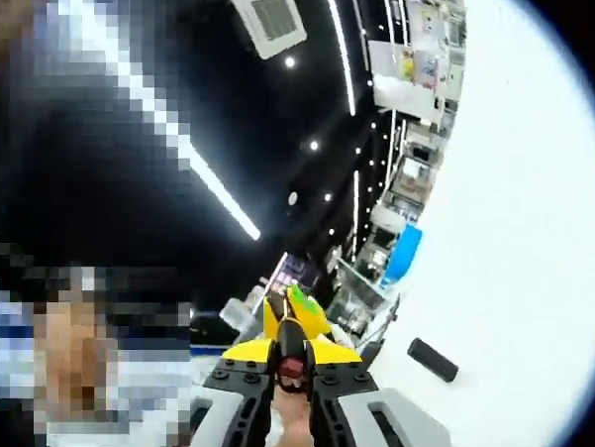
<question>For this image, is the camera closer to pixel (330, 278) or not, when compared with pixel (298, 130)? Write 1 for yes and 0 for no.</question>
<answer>0</answer>
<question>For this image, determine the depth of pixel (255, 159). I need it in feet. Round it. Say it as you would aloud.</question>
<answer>ten feet</answer>
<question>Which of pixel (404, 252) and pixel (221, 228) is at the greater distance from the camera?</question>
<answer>pixel (221, 228)</answer>
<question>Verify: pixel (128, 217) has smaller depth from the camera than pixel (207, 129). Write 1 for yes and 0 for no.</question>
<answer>1</answer>
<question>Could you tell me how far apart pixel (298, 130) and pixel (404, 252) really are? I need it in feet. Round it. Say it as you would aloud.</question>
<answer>ten feet</answer>
